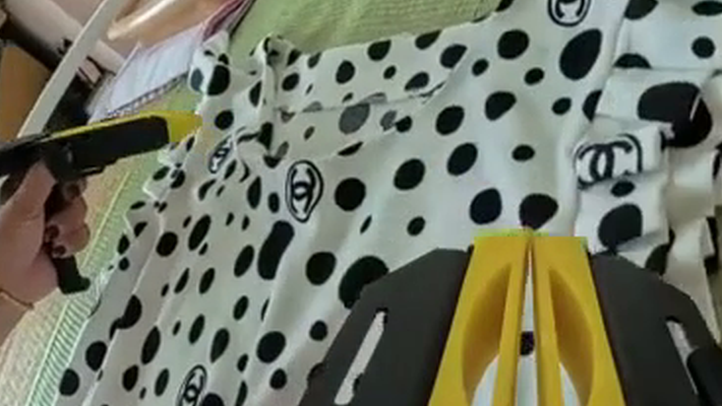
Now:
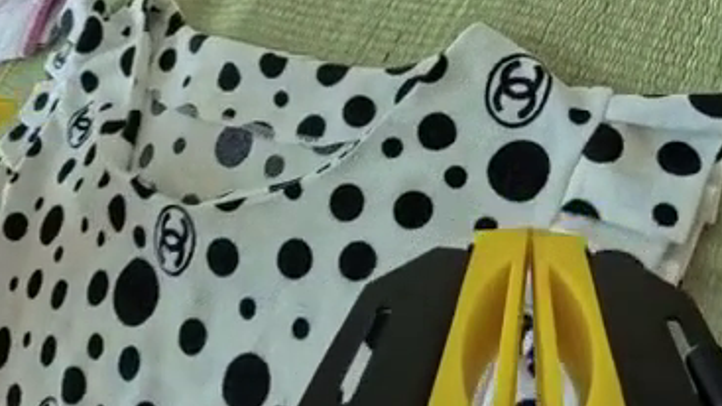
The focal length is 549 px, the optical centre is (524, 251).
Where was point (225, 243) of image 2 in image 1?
[351, 182]
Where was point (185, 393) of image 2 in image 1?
[309, 311]
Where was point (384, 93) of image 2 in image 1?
[471, 35]
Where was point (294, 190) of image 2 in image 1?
[404, 124]
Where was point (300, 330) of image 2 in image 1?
[415, 227]
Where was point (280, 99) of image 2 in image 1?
[389, 72]
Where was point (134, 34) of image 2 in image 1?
[260, 72]
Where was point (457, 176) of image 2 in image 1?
[534, 75]
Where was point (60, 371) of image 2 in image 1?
[207, 341]
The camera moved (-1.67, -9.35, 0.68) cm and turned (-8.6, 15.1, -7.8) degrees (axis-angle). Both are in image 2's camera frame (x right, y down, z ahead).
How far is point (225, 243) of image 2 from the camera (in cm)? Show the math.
In image 1: (351, 182)
Lens distortion: too large to triangulate
Depth by eye ≈ 24.2 cm
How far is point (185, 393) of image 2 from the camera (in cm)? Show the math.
In image 1: (309, 311)
Lens distortion: too large to triangulate
Depth by eye ≈ 22.7 cm
